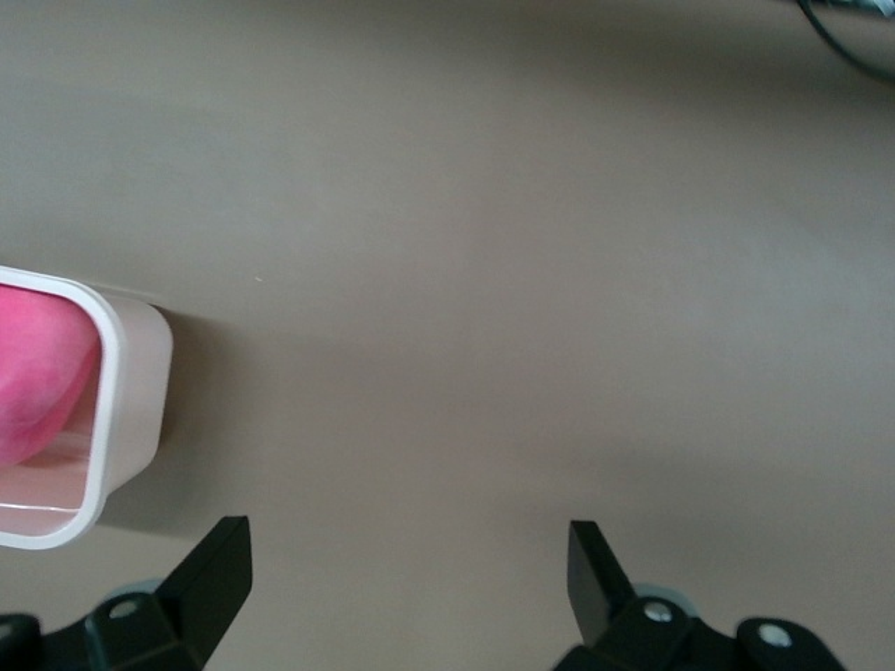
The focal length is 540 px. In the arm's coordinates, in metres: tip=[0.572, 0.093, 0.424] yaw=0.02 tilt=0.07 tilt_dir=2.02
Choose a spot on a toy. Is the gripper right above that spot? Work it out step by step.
Toy: pixel (44, 379)
Going straight down, the gripper lands at: (449, 373)
Error right in the picture ≈ -0.342 m
Error up in the picture ≈ 0.013 m
Picture right, in the arm's axes = (cos(yaw), sin(yaw)) = (cos(0.02), sin(0.02)) = (1.000, 0.020)
Picture up, in the arm's axes = (-sin(yaw), cos(yaw)) = (-0.020, 1.000)
Move = error right * picture right + error up * picture up = -0.342 * (1.000, 0.020) + 0.013 * (-0.020, 1.000) = (-0.342, 0.006) m
Goal = tip + move = (0.572, 0.093) + (-0.342, 0.006) = (0.230, 0.099) m
Distance to move = sqrt((-0.342)^2 + 0.006^2) = 0.342 m
Lined up (within 0.02 m)? 0.342 >= 0.02, so no
